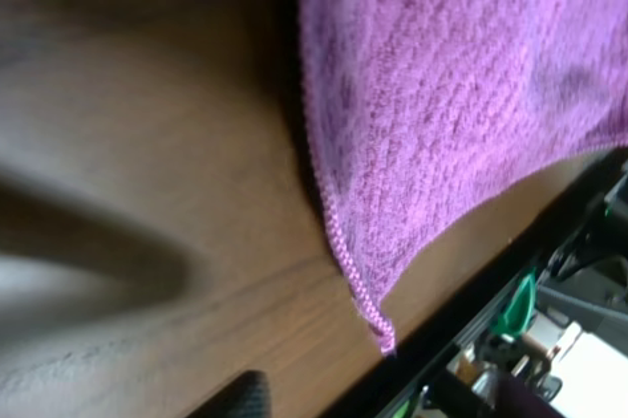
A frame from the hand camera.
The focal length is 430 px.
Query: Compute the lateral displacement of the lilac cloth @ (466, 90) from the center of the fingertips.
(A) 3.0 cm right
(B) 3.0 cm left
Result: A
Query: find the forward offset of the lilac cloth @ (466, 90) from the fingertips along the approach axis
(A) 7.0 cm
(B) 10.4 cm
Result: A
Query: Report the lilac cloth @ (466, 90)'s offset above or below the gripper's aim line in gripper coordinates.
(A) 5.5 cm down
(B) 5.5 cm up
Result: B
